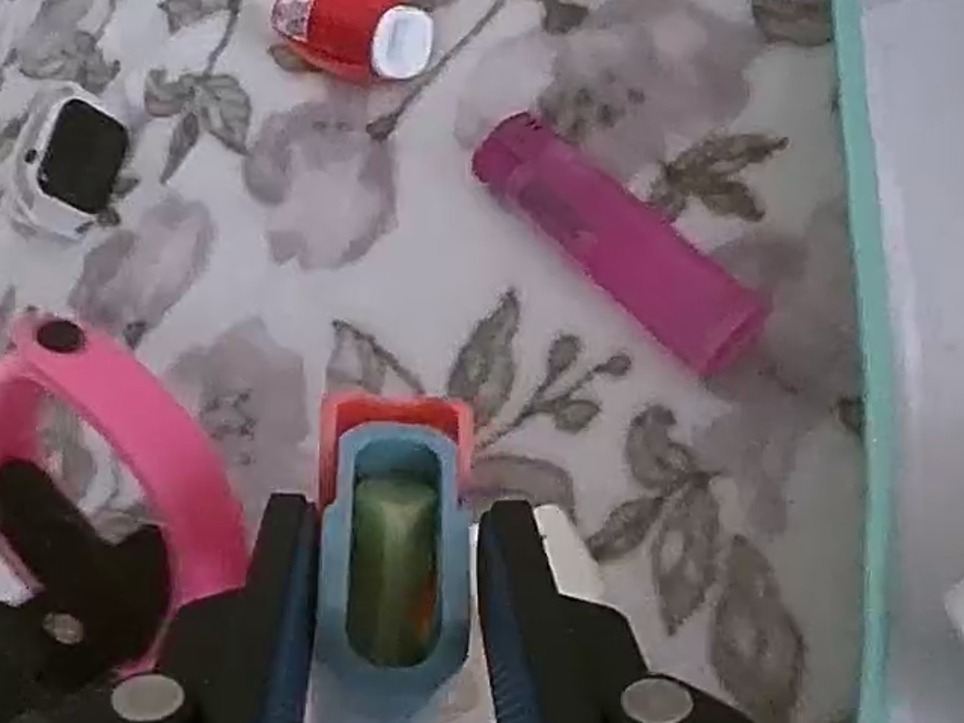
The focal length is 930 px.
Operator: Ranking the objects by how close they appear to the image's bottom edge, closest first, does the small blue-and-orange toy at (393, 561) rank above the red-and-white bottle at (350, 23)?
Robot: Yes.
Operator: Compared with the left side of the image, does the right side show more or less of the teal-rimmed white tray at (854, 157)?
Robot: More.
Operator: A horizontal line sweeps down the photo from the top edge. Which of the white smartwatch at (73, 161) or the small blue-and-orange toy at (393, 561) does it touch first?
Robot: The white smartwatch.
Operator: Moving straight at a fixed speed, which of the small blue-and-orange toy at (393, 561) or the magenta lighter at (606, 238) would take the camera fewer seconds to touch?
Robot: The small blue-and-orange toy.
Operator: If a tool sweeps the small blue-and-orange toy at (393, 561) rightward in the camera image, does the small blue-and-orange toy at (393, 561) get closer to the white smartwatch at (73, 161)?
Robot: No.
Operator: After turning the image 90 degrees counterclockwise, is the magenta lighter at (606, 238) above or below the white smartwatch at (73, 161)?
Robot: Above.
